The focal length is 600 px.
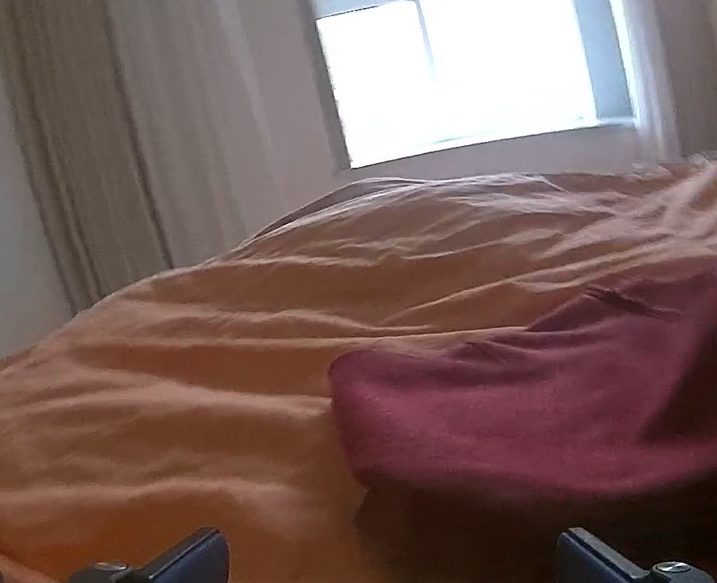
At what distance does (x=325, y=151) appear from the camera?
270.5 centimetres

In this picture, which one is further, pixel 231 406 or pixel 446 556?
pixel 231 406

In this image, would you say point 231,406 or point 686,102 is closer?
point 231,406

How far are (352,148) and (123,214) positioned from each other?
3.599ft

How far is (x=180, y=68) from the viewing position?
8.211 ft

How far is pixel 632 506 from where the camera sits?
0.155m

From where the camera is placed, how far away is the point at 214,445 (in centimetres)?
27.7

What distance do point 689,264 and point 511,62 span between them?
3.109 meters

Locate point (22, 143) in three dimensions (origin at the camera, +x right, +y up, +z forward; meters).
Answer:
(-1.571, 0.752, 2.476)

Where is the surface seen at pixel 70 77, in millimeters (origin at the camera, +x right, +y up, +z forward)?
(-1336, 1039, 2472)

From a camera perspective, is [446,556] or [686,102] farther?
[686,102]

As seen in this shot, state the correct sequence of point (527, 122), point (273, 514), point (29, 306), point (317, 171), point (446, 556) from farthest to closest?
point (527, 122), point (317, 171), point (29, 306), point (273, 514), point (446, 556)

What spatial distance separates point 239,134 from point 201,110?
0.213 m

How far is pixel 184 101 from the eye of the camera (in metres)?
2.543

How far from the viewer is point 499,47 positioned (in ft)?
10.281

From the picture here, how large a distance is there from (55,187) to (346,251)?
2521mm

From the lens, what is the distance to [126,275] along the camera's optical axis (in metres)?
2.705

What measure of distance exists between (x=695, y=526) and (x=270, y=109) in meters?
2.690

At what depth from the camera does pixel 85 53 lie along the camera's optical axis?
244.8 centimetres

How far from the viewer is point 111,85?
2.498m

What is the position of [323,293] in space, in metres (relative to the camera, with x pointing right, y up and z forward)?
(-0.028, -0.002, 0.488)

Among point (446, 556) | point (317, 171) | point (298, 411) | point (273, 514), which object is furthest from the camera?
point (317, 171)

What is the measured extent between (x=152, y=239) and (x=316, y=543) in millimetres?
2666
